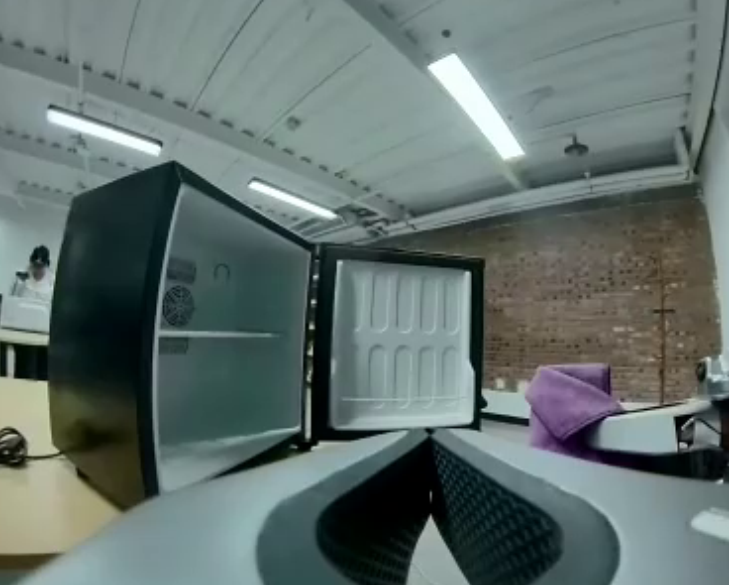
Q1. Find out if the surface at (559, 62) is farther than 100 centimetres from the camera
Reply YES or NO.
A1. YES.

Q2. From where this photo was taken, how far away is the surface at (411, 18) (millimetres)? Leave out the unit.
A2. 1444

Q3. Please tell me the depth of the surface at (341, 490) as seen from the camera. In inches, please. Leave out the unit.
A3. 2.8

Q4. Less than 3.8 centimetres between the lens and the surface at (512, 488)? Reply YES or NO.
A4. NO.

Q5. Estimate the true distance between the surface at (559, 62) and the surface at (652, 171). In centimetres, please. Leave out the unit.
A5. 154.3

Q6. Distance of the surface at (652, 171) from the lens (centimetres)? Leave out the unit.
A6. 191.4

